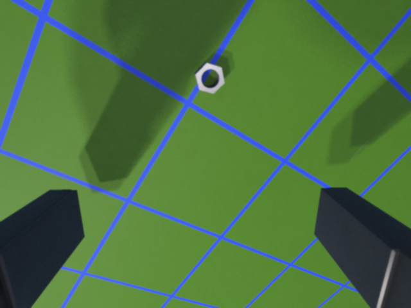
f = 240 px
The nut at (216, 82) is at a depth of 3 in.
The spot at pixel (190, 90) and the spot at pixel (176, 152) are 1 in apart.
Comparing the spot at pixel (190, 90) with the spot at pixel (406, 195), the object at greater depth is the spot at pixel (406, 195).
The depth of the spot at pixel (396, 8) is 3 in.
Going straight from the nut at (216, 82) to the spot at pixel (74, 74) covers 2 in.
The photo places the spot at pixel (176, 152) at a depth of 4 in.
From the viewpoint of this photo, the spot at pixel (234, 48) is 3 in away.
